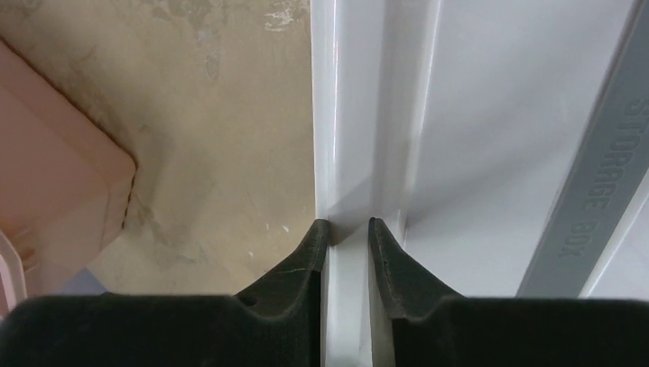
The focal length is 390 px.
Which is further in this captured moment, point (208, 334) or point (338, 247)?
point (338, 247)

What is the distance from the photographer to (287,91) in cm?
28.3

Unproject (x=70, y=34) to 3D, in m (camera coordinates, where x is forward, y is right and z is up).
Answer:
(0.376, -0.232, 0.137)

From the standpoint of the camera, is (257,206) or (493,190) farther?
(257,206)

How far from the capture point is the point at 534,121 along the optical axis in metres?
0.142

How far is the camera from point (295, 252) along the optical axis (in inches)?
4.30

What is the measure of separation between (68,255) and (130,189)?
3.58 inches

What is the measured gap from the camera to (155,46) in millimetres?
328

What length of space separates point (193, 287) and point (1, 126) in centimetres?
26.5

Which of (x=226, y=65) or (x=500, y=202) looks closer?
(x=500, y=202)

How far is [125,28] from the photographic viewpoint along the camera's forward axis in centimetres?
33.5

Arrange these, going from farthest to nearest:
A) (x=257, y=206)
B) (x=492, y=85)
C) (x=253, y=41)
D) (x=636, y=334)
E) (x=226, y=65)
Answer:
(x=257, y=206)
(x=226, y=65)
(x=253, y=41)
(x=492, y=85)
(x=636, y=334)

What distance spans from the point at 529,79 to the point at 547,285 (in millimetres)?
105

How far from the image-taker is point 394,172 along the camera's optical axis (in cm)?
14.9

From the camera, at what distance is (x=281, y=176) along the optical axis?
33.0cm

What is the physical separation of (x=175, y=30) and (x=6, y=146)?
0.190m

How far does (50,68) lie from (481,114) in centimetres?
44.9

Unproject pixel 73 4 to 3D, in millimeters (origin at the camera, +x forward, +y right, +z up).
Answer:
(352, -215, 155)

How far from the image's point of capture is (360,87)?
13.2 centimetres

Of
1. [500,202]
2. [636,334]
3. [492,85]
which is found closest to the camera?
[636,334]

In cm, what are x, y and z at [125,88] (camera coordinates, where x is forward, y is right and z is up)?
(37.6, -18.3, 8.8)

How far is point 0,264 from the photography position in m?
0.325

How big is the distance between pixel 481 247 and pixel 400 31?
0.101m
